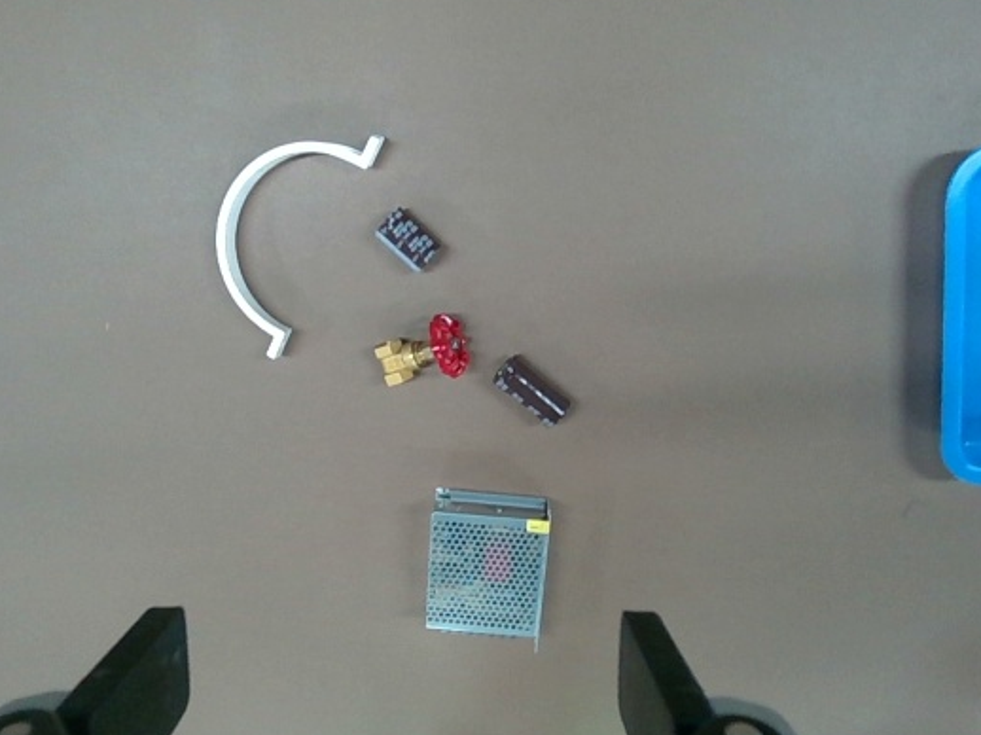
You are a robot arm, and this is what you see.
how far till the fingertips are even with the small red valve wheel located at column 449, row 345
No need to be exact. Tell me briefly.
16 inches from the fingertips.
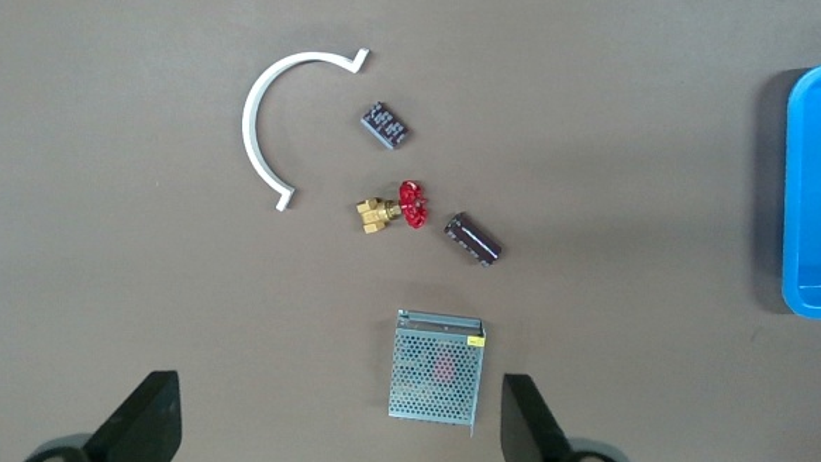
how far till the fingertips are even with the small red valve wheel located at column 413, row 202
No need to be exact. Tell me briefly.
16 inches from the fingertips.
